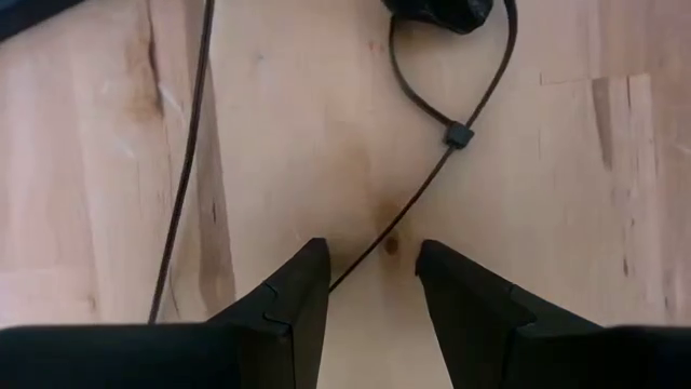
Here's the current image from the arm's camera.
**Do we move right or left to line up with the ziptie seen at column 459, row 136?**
Right.

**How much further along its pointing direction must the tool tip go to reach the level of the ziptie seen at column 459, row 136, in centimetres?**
0.8 cm.

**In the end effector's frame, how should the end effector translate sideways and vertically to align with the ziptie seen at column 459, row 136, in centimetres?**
Right by 2.3 cm and up by 3.7 cm.

